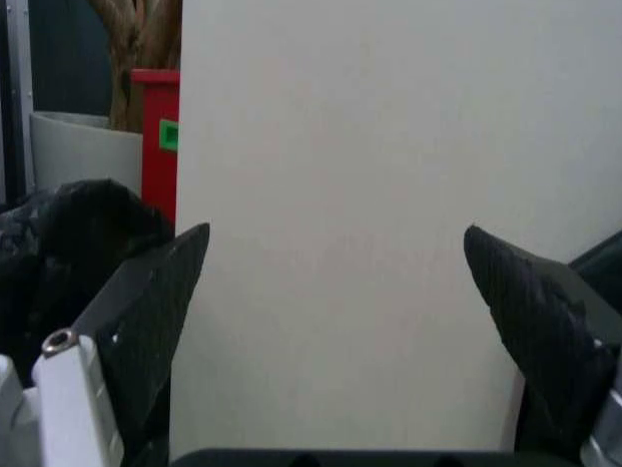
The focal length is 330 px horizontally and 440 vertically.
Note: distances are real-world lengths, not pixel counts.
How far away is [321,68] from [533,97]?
0.227 m

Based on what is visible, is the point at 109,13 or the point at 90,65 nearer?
the point at 109,13

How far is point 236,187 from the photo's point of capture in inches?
16.38

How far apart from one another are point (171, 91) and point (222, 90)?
8.75 inches

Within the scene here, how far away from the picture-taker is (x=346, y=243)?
15.62 inches

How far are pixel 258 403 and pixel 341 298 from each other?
169 mm

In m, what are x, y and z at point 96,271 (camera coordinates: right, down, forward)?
(-0.280, 0.037, 0.417)

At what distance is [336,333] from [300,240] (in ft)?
0.330

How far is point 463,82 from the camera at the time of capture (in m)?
0.347

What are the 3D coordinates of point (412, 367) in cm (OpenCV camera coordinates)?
(12.6, 12.5, 40.0)

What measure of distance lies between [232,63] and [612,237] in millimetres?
441

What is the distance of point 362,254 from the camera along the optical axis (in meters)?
0.394

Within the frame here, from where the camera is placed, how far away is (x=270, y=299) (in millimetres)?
427

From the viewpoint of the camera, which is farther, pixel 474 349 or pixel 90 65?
pixel 90 65

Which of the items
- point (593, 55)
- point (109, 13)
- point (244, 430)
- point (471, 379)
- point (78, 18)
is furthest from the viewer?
point (78, 18)

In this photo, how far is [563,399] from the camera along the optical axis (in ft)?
0.263

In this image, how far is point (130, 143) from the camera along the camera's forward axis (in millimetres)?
668

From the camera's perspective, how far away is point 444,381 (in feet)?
1.291

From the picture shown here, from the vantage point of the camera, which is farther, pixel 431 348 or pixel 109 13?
pixel 109 13

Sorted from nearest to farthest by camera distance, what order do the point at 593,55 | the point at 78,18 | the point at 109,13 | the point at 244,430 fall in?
the point at 593,55 → the point at 244,430 → the point at 109,13 → the point at 78,18

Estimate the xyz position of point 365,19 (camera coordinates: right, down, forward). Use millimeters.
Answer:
(60, -179, 359)

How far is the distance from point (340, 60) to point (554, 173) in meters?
0.248

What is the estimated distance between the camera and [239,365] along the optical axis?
451 millimetres
